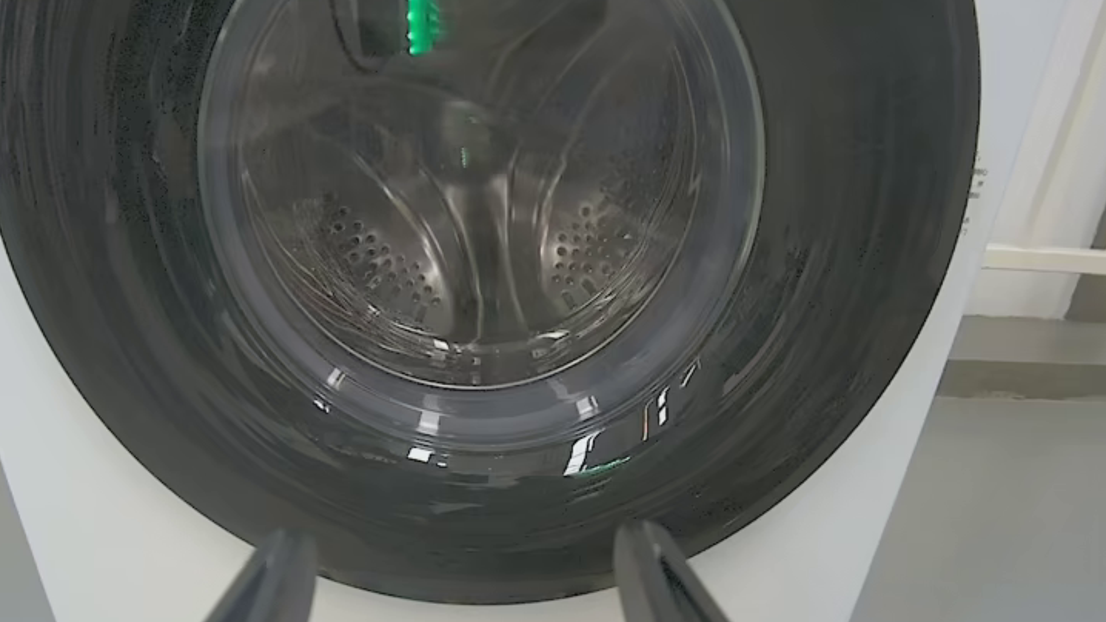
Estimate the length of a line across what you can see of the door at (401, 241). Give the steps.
True span: about 47.1 cm
Edges: (5, 241), (955, 241)
Span in pixels = 955 - 5 = 950 px
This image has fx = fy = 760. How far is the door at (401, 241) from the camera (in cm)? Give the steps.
Depth = focal length * true span / span in pixels = 760 * 47.1 / 950 = 37.7 cm
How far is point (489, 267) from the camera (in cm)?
46.7
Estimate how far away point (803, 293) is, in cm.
39.7
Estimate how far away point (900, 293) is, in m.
0.39
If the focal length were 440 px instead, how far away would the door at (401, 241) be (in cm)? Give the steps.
Depth = focal length * true span / span in pixels = 440 * 47.1 / 950 = 21.8 cm
